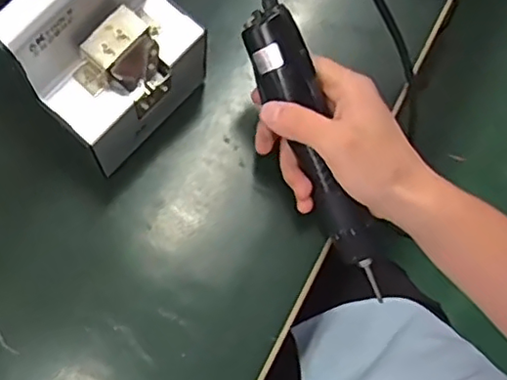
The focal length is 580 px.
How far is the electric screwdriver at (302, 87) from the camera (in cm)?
44.6
